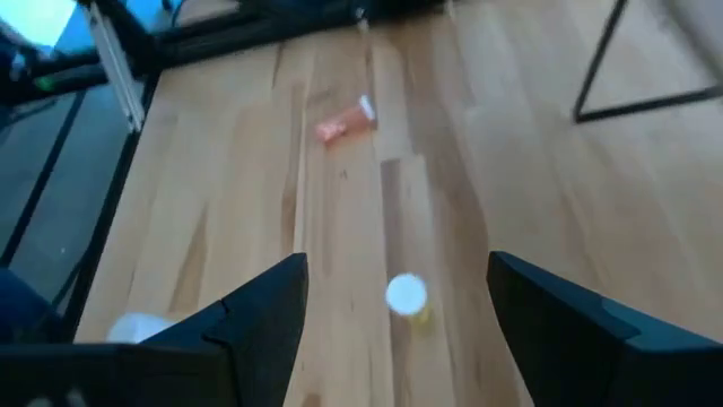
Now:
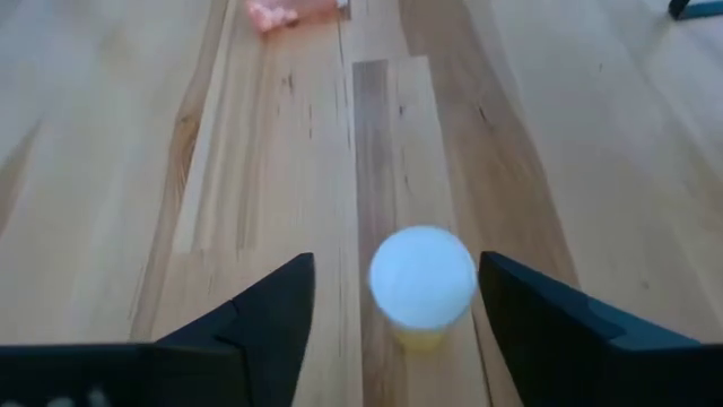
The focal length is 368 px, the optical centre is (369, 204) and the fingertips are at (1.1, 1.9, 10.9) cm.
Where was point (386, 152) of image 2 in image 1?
[400, 220]
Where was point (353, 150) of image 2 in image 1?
[382, 219]
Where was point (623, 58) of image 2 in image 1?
[541, 153]
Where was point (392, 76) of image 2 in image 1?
[403, 169]
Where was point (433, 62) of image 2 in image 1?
[427, 159]
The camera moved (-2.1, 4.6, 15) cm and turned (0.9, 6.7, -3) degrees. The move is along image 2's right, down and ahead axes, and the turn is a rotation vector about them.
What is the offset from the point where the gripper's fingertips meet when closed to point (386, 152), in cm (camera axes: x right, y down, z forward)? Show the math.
In image 1: (400, 220)
Lens distortion: small
Without the rotation = (400, 220) rotated by (-0.9, -6.7, 3) degrees = (356, 226)
Shift in y = 226 - 152 = 74 px
Pixels from centre = 226 - 204 = 22 px
Depth = (focal length * move down - pixels from centre * move ahead) / shift = (368 * 4.6 - 22 * 15) / 74 = (1692.8 - 330) / 74 = 1362.8 / 74 = 18.4 cm
Right of the camera = (x - centre x) * depth / focal length = (386 - 369) * 18.4 / 368 = 0.8 cm
Down from the camera = (y - centre y) * depth / focal length = (152 - 204) * 18.4 / 368 = -2.6 cm
From the fingertips = (right, down, depth) - fingertips = (0.8, -2.6, 18.4) - (1.1, 1.9, 10.9) = (-0.3, -4.5, 7.5) cm
Is that point where the fingertips would close? no
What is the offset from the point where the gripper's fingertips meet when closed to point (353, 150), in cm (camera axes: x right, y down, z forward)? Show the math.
In image 1: (382, 219)
Lens distortion: small
Without the rotation = (382, 219) rotated by (-0.9, -6.7, 3) degrees = (338, 224)
Shift in y = 224 - 150 = 74 px
Pixels from centre = 224 - 204 = 20 px
Depth = (focal length * move down - pixels from centre * move ahead) / shift = (368 * 4.6 - 20 * 15) / 74 = (1692.8 - 300) / 74 = 1392.8 / 74 = 18.8 cm
Right of the camera = (x - centre x) * depth / focal length = (353 - 369) * 18.8 / 368 = -0.8 cm
Down from the camera = (y - centre y) * depth / focal length = (150 - 204) * 18.8 / 368 = -2.8 cm
From the fingertips = (right, down, depth) - fingertips = (-0.8, -2.8, 18.8) - (1.1, 1.9, 10.9) = (-1.9, -4.7, 7.9) cm
Is that point where the fingertips would close? no
